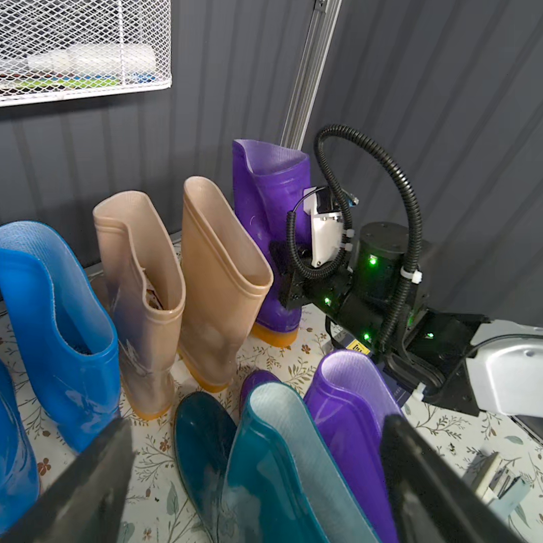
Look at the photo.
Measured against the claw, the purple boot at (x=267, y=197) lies right.
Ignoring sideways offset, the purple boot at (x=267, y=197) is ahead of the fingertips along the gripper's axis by 31.9 cm.
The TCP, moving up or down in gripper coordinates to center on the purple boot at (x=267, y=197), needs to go 5.6 cm down.
